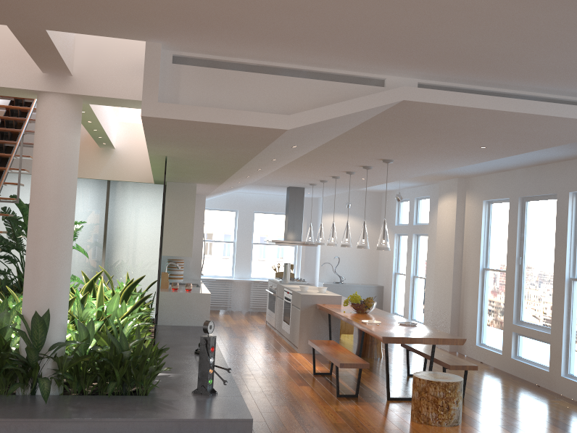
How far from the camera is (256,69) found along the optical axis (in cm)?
408

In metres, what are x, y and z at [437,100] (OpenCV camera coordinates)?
(0.96, -0.75, 4.13)

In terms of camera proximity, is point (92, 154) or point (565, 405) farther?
point (92, 154)

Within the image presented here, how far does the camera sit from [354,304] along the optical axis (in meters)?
8.14

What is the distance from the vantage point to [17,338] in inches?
199

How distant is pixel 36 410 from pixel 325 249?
968cm

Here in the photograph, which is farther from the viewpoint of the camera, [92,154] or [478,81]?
[92,154]

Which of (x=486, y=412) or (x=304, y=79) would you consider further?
(x=486, y=412)

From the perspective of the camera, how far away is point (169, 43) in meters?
3.80

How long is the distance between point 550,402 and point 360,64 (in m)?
4.77

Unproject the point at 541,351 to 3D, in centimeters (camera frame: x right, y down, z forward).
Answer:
(313, 166, 787)

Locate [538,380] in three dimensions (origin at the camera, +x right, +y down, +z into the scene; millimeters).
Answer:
(3044, 1997, 7776)

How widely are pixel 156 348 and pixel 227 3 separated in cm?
315

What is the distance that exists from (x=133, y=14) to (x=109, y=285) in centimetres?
626

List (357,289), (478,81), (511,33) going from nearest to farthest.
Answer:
(511,33) < (478,81) < (357,289)

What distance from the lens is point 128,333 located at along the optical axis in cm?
550

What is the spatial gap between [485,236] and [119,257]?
17.4ft

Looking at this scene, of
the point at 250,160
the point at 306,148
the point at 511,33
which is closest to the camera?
the point at 511,33

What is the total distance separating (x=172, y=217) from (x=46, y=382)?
4222mm

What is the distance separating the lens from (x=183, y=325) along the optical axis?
854 cm

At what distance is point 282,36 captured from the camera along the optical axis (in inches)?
139

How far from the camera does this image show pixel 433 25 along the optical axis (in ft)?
10.5

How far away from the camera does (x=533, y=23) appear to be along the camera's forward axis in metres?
3.08
